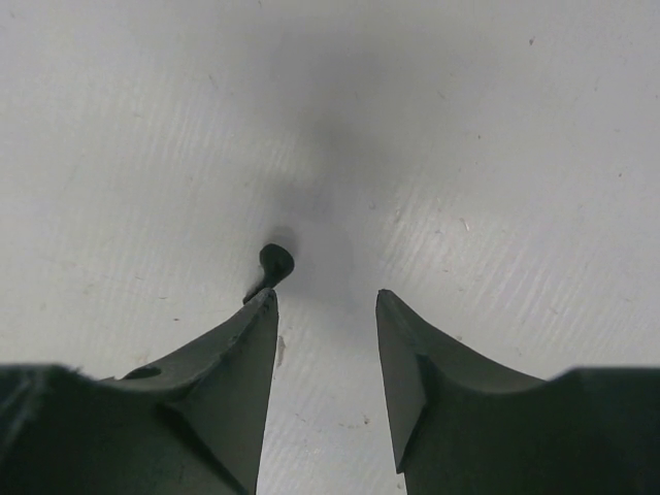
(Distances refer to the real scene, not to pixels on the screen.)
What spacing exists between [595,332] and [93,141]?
0.247 meters

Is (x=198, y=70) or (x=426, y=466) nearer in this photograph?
(x=426, y=466)

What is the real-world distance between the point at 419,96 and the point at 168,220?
122mm

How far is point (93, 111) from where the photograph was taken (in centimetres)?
17.0

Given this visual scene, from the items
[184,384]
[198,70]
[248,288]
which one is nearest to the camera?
[184,384]

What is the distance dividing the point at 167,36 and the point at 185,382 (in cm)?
15.3

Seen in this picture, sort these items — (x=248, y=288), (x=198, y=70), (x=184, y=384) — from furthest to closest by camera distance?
(x=248, y=288), (x=198, y=70), (x=184, y=384)

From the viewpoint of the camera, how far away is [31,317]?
18.9cm

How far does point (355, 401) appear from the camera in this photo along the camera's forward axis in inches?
7.85

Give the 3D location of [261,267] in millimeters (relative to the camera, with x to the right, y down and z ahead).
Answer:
(-32, 8, 184)

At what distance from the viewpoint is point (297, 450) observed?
0.674 feet

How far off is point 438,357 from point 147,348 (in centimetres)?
15.7

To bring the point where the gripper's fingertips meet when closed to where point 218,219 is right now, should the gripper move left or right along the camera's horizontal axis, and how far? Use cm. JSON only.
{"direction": "left", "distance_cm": 4.9}

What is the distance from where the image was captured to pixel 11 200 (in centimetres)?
17.8

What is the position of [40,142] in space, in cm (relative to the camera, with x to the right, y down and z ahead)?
(-12.6, -4.7, 17.2)

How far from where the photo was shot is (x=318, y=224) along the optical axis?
18.0 centimetres

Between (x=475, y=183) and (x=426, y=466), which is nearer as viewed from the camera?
(x=426, y=466)

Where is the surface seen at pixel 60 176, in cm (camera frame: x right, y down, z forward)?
(-12.0, -3.2, 17.5)

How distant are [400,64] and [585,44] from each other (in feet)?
0.251

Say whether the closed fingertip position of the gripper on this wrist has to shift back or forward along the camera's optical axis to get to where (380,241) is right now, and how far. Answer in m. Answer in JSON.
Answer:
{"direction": "forward", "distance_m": 0.032}

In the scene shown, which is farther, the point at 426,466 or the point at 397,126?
the point at 397,126

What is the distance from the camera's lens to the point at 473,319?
0.190 metres

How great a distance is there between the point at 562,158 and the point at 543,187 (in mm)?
14

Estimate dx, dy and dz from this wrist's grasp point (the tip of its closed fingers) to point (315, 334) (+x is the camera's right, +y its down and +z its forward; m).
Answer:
(-0.006, 0.023, 0.042)

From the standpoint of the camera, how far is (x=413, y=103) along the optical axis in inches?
6.66

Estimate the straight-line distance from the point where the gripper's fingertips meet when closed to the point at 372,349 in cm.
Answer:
5.7

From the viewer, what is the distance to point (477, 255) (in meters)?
0.183
